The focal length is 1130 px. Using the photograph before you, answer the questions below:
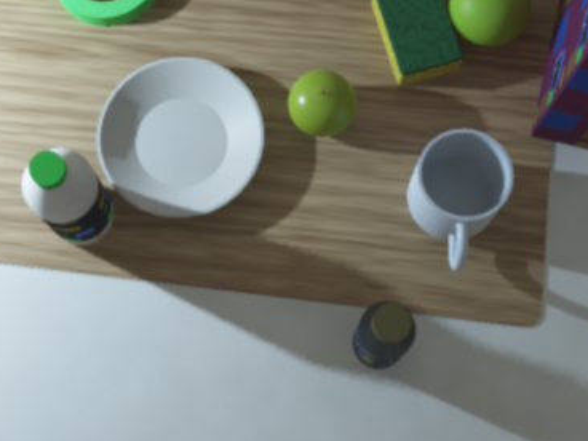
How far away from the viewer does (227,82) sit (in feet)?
3.508

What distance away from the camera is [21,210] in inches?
41.84

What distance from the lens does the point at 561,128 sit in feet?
3.408

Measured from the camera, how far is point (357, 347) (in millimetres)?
996

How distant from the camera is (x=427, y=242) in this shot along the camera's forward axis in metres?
1.057

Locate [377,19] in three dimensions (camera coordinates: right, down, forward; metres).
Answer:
(0.081, -0.194, 1.098)

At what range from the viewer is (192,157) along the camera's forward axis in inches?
42.14

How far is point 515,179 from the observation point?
1.070 meters

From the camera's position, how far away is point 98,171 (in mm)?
1071

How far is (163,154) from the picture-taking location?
1071 millimetres
